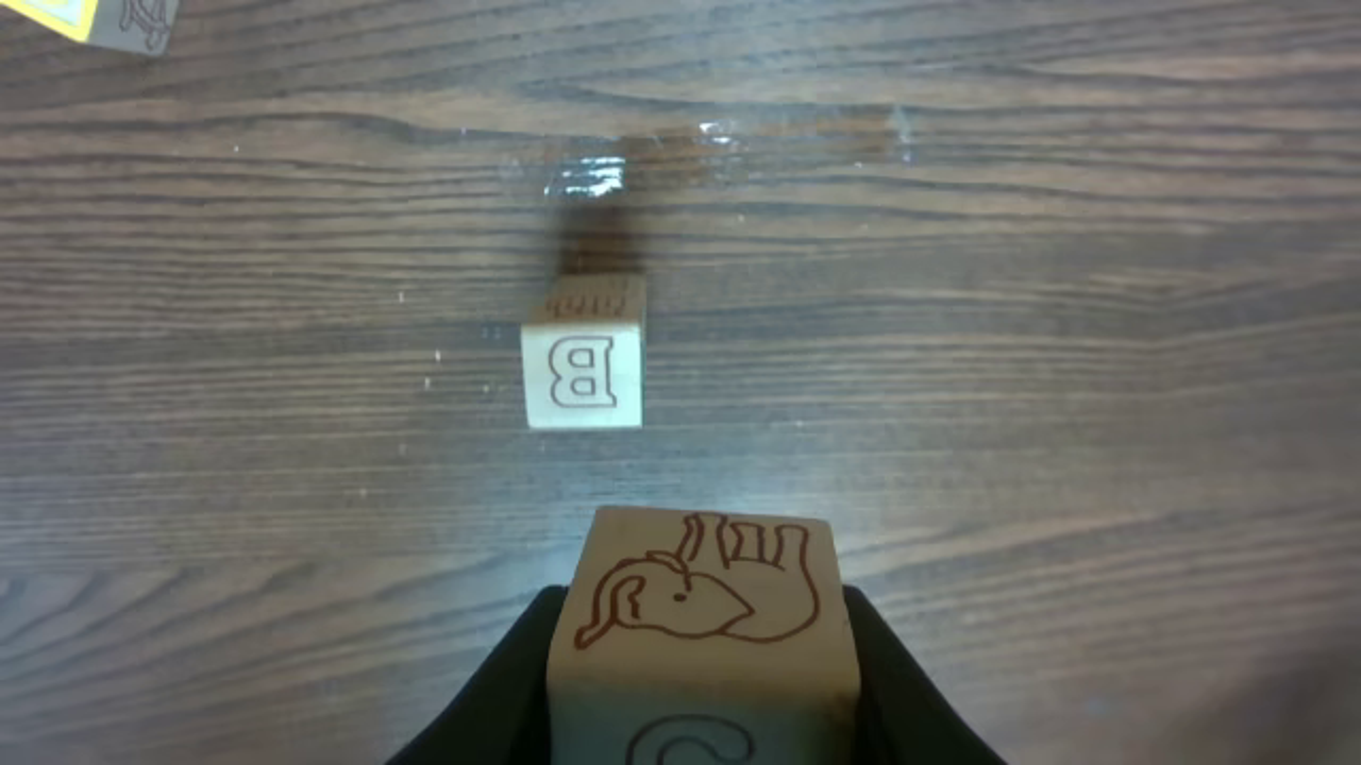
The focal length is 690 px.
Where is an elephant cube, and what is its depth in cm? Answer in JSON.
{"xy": [702, 655], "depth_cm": 7.1}
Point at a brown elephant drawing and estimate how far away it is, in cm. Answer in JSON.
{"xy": [719, 587], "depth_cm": 7.9}
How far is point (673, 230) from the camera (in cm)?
22.6
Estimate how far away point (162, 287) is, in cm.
22.6
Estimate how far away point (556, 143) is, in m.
0.216
